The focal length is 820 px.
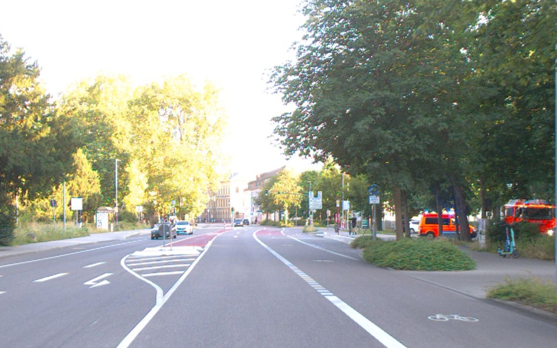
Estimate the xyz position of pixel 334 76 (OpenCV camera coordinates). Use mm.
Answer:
(2260, -3751, 33367)

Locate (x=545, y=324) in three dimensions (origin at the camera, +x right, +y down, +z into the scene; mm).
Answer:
(4086, 2203, 12553)

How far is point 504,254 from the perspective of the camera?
31476 millimetres

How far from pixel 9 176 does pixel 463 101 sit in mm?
25162

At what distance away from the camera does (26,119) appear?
1739 inches

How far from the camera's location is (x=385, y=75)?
3193cm

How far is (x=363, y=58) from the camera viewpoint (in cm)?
2948

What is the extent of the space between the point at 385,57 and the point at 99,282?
13632mm

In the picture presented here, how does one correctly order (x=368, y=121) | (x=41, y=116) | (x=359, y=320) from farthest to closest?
1. (x=41, y=116)
2. (x=368, y=121)
3. (x=359, y=320)

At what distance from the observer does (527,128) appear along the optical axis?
3825 cm

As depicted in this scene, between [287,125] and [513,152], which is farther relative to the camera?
[513,152]

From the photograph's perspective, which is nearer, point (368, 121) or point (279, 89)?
point (368, 121)

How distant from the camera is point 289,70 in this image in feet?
104

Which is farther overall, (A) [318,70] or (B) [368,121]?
(A) [318,70]

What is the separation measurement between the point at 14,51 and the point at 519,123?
2803 cm

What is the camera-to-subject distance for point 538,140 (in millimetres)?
31829

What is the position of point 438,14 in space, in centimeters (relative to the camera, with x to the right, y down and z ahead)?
(255, -243, 1330)

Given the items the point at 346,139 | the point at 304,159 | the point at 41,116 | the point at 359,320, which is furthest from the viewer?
the point at 41,116

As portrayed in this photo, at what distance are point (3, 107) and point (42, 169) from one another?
518 cm

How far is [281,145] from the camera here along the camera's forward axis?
3176cm

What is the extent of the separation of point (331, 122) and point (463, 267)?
862 cm

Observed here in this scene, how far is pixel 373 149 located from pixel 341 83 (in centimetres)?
263

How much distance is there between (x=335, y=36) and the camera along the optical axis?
3055 cm
